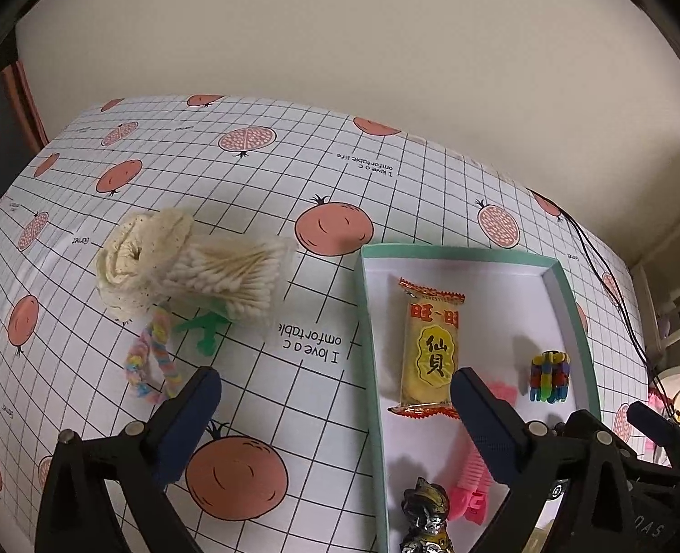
Prompt: Can you tell how far the tray located at (x=365, y=306) is from the camera?
Response: 0.175 m

Prompt: Can you tell how far the surface at (x=558, y=309) is from the camera?
Response: 0.210 m

Prompt: Can you tell how far the cotton-swab box located at (x=231, y=276) is from the camera?
Response: 0.160 m

